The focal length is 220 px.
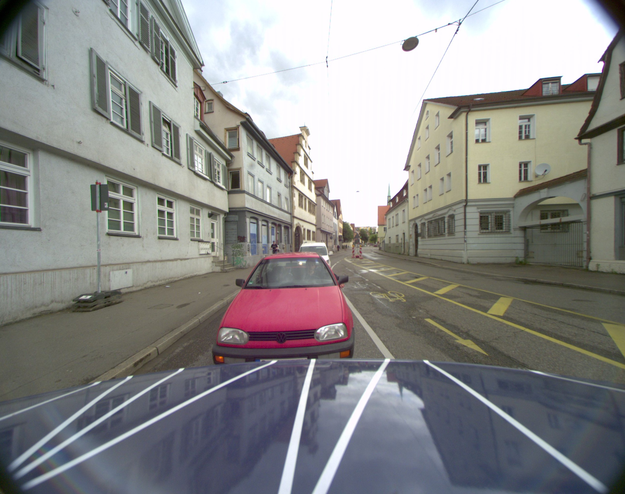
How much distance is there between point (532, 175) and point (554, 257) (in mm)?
5733

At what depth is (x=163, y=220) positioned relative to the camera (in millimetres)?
8571

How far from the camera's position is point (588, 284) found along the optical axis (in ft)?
27.1

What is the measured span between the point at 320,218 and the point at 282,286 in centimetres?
3369

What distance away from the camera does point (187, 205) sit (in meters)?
9.94

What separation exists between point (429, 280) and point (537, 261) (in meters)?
11.3

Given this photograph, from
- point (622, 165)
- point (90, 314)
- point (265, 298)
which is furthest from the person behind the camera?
point (622, 165)

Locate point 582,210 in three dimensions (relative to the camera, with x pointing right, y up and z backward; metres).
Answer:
(13.41, 1.94, -10.94)

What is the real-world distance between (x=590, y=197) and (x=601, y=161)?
1.63 m

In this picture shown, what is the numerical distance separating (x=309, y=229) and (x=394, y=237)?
14559mm

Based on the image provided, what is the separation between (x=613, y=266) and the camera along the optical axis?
9.59 metres

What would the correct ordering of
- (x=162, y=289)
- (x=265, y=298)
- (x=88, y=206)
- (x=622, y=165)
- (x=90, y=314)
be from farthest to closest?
(x=622, y=165), (x=162, y=289), (x=88, y=206), (x=90, y=314), (x=265, y=298)

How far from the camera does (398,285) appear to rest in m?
8.69

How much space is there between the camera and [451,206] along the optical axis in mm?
17065

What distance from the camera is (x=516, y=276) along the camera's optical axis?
35.0 feet

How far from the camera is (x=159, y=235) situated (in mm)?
8309

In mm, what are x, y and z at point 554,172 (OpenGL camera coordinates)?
(15963, 5117, -14551)

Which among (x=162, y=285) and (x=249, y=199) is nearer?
(x=162, y=285)

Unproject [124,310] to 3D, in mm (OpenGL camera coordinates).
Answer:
(-4729, -1532, -5495)

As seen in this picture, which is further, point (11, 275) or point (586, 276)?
point (586, 276)

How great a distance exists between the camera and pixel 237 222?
14.3 meters

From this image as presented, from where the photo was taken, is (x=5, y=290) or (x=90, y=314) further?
(x=90, y=314)

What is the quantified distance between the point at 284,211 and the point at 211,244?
989cm
